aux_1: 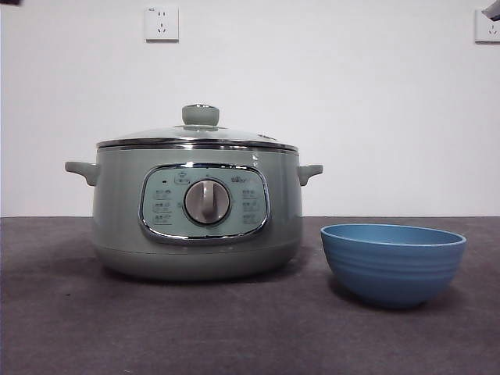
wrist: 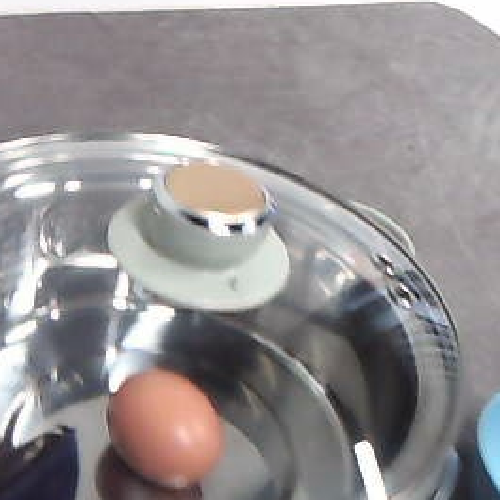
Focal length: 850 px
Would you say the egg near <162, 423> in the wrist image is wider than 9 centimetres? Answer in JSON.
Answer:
{"result": false}
